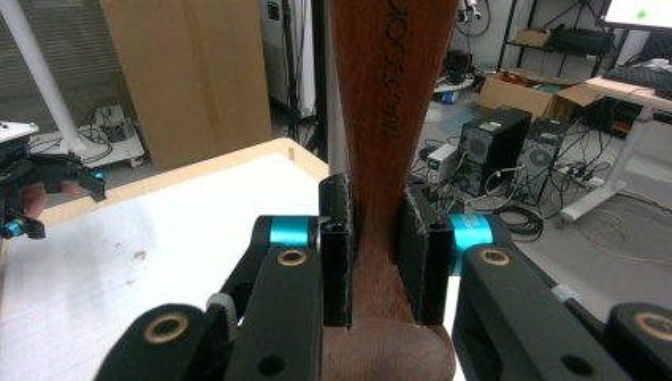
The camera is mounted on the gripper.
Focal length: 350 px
Operator: If you stretched a string from the spot at x=294, y=257 straight to the spot at x=91, y=67, how long would it be, in feet? Number only.
Robot: 10
